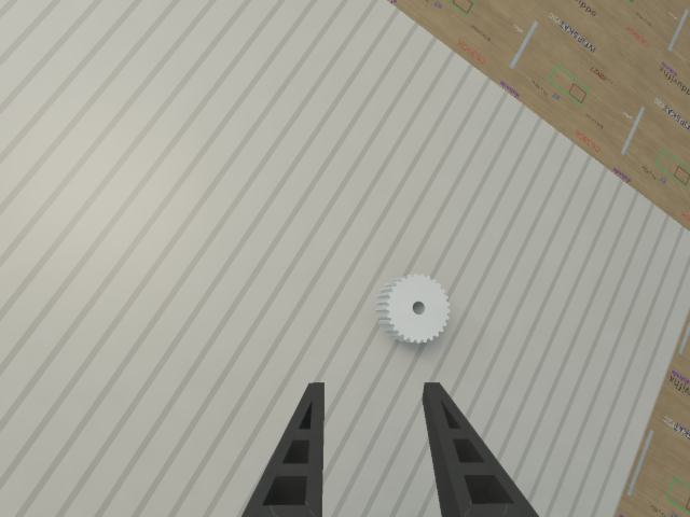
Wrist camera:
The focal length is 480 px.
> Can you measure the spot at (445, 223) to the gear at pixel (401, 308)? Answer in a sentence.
The Euclidean distance from the spot at (445, 223) to the gear at pixel (401, 308) measures 7.5 centimeters.
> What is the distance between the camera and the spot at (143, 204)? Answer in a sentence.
Relative to the camera, the spot at (143, 204) sits at a depth of 27.5 centimeters.
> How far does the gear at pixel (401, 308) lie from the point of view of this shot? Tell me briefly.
The depth of the gear at pixel (401, 308) is 28.6 centimeters.
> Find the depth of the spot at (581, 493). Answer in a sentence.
The spot at (581, 493) appears at a camera distance of 32.5 centimeters.
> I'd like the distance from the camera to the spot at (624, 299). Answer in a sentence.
The camera sees the spot at (624, 299) at a depth of 35.6 centimeters.
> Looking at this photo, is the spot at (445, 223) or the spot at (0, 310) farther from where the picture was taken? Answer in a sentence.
Of the pair the spot at (445, 223) and the spot at (0, 310), the one farther out is the spot at (445, 223).
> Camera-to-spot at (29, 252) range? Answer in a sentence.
From the lens, the spot at (29, 252) is about 25.7 centimeters away.
